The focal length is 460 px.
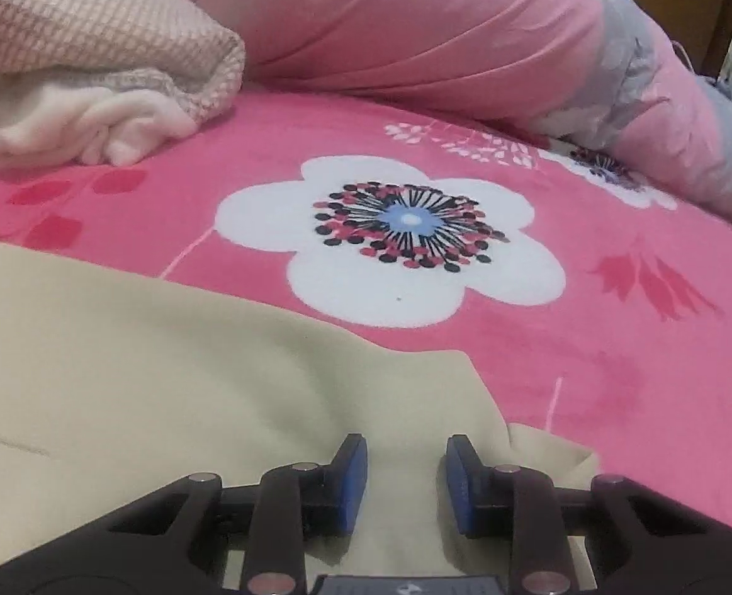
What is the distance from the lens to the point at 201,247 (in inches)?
10.72

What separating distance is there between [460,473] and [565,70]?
0.571m

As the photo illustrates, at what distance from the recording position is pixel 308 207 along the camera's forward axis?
0.330 meters

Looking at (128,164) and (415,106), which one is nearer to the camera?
(128,164)

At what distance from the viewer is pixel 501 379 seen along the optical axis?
0.723ft

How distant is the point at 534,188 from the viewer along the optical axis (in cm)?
45.0

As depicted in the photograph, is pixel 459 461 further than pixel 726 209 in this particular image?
No

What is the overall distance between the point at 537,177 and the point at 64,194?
0.461m

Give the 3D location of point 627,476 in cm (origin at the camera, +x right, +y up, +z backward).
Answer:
(11.7, -7.9, -17.6)

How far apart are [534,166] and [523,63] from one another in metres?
0.131

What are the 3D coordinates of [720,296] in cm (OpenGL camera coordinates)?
(34.1, 0.9, -36.1)

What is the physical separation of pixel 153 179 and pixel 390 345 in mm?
246

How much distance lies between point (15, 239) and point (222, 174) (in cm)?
17.2

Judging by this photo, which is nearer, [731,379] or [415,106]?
[731,379]

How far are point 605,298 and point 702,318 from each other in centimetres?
10.6

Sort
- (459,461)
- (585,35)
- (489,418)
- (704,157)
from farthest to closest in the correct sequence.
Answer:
(704,157) > (585,35) > (489,418) > (459,461)

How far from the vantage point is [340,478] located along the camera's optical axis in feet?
0.318

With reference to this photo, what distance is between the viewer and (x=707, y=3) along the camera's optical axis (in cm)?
156.9

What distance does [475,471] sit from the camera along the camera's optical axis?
0.098m

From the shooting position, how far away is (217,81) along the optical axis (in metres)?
0.436

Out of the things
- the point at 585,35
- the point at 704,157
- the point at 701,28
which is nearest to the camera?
the point at 585,35

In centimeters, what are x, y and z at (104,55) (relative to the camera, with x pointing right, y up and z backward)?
(-23.5, 21.8, -33.0)

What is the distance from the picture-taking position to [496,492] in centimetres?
9.0
